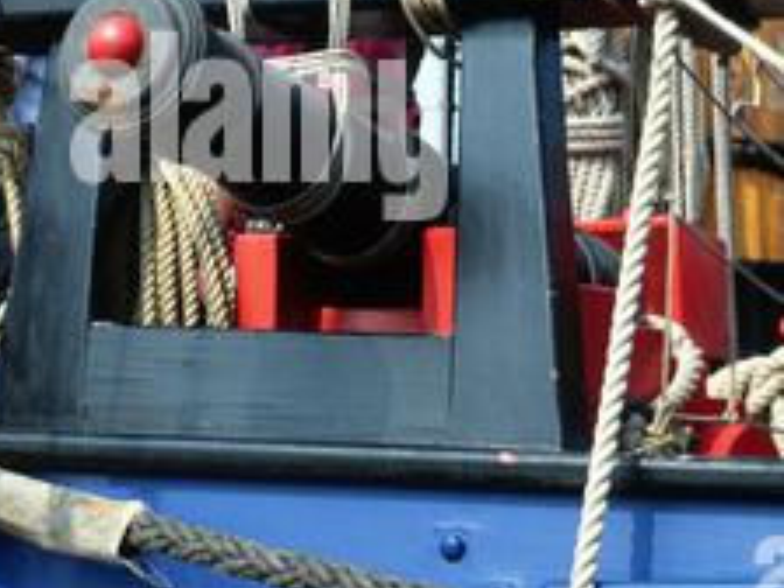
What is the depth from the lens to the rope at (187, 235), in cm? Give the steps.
Edges: (189, 167), (184, 327)
True size parallel to the image plane ≈ 21.6 cm
Apparent size = √((189 − 184)² + (327 − 167)²) = 160 px
Focal length ≈ 4440 px
Depth = focal length × true size / apparent size = 4440 × 21.6 / 160 = 599.4 cm
